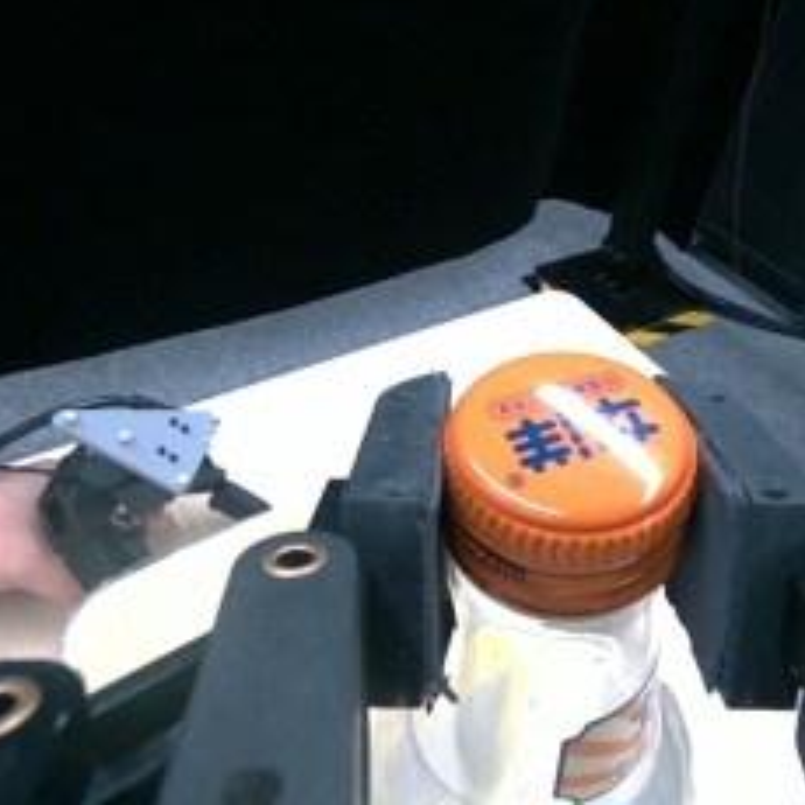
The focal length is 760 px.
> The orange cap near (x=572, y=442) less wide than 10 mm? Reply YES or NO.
NO
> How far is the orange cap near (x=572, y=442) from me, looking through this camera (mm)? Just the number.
83
